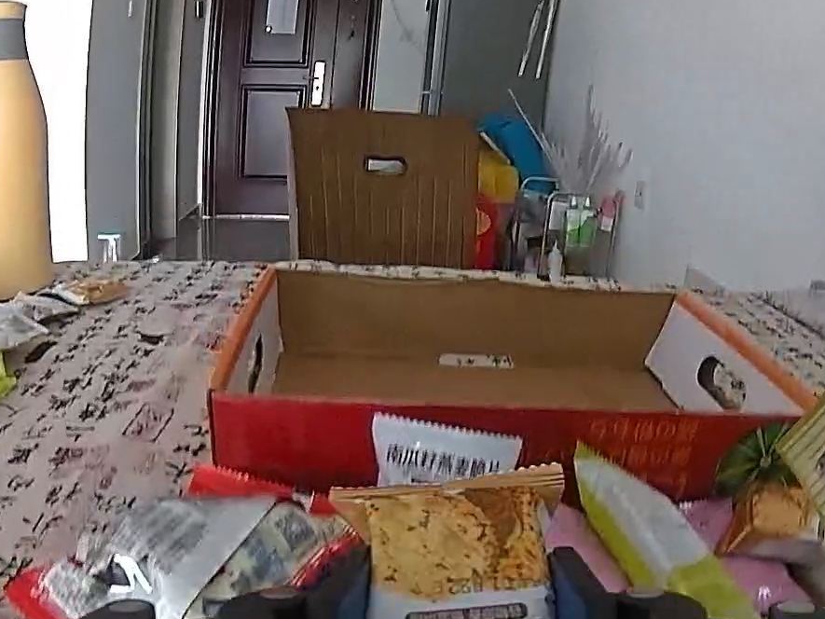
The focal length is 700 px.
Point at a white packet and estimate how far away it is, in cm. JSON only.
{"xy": [415, 455], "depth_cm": 30.2}
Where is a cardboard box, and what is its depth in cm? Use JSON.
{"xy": [617, 371], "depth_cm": 57.5}
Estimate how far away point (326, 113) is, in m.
1.240
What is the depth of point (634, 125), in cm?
213.5
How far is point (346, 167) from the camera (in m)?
1.275
